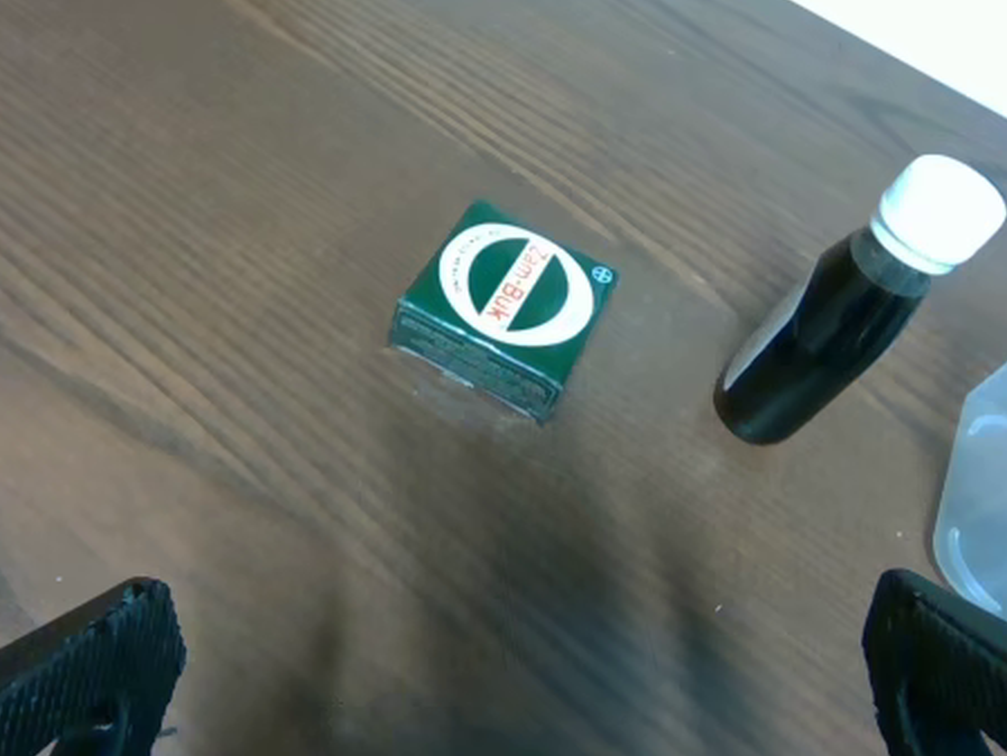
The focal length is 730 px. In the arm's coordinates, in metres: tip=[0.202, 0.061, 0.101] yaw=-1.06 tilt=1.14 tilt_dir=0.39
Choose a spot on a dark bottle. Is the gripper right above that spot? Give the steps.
Dark bottle: at (837, 337)
Going straight down, the gripper lands: below the picture
Offset right in the picture ≈ 0.125 m
Offset up in the picture ≈ 0.119 m
Picture right, in the arm's axes = (cos(yaw), sin(yaw)) = (cos(-1.06), sin(-1.06)) = (0.489, -0.872)
Picture up, in the arm's axes = (-sin(yaw), cos(yaw)) = (0.872, 0.489)
Move = offset right · picture right + offset up · picture up = 0.125 · (0.489, -0.872) + 0.119 · (0.872, 0.489) = (0.165, -0.051) m
Goal = tip + move = (0.202, 0.061) + (0.165, -0.051) = (0.367, 0.010) m
Length of the move = √(0.165² + (-0.051)²) = 0.173 m
Lined up (within 0.02 m)? 0.173 ≥ 0.02, so no
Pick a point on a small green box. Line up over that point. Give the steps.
Small green box: at (501, 310)
Going straight down, the gripper lands: below the picture
Offset right in the picture ≈ 0.022 m
Offset up in the picture ≈ 0.133 m
Picture right, in the arm's axes = (cos(yaw), sin(yaw)) = (cos(-1.06), sin(-1.06)) = (0.489, -0.872)
Picture up, in the arm's axes = (-sin(yaw), cos(yaw)) = (0.872, 0.489)
Move = offset right · picture right + offset up · picture up = 0.022 · (0.489, -0.872) + 0.133 · (0.872, 0.489) = (0.127, 0.046) m
Goal = tip + move = (0.202, 0.061) + (0.127, 0.046) = (0.329, 0.107) m
Length of the move = √(0.127² + 0.046²) = 0.135 m
Lined up before moving (within 0.02 m)? 0.135 ≥ 0.02, so no
